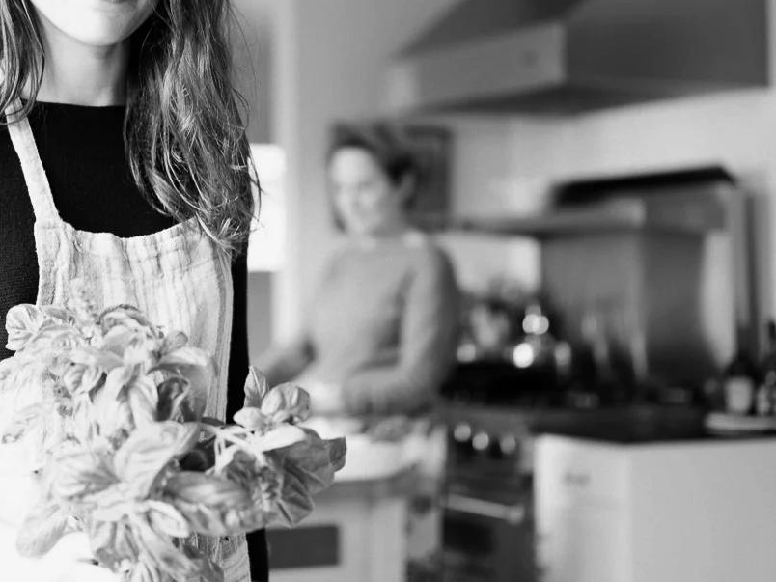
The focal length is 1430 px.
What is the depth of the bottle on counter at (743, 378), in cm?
410.5
